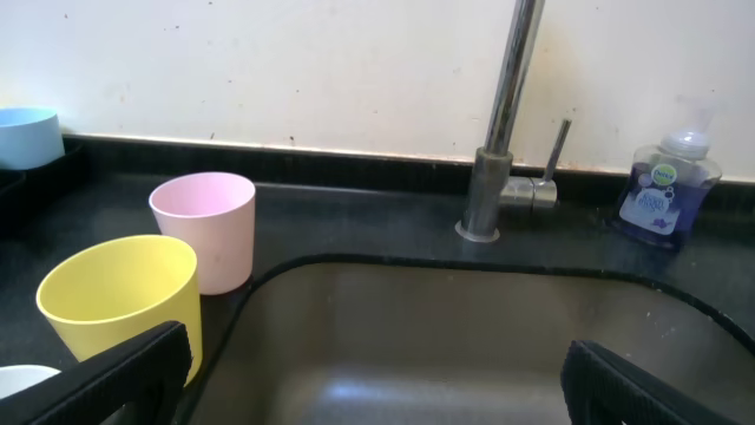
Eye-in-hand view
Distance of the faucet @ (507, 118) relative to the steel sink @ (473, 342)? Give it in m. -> Around 0.238 metres.
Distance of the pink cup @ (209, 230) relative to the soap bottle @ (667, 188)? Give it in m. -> Around 0.463 metres.
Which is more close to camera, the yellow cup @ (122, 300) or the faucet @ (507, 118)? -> The yellow cup.
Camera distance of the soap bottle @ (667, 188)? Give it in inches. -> Around 16.5 inches.
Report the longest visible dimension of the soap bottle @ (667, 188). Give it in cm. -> Around 13.7 centimetres.
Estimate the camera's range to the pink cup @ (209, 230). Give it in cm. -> Around 27.5 centimetres.
